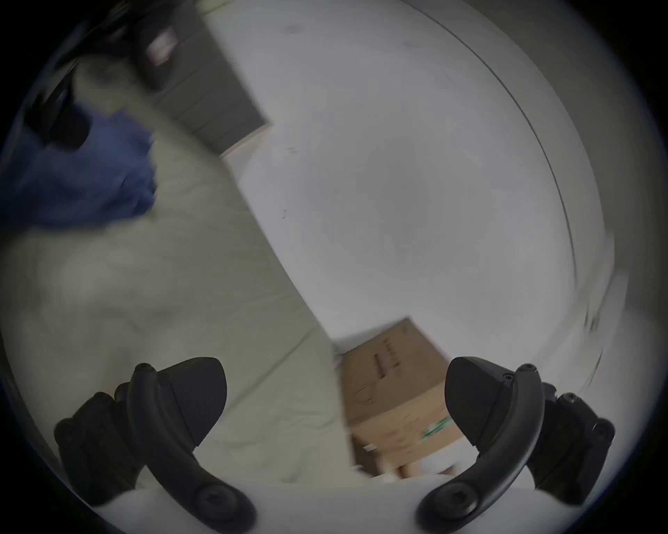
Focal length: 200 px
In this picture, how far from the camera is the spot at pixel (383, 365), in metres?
~0.863 metres
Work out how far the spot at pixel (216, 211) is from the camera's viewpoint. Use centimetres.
~65.4 centimetres
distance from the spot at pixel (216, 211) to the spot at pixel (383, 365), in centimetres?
~99.3 centimetres
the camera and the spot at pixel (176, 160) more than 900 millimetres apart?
no
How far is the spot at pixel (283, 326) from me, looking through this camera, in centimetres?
~70.2 centimetres
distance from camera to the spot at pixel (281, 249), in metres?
~1.102 metres
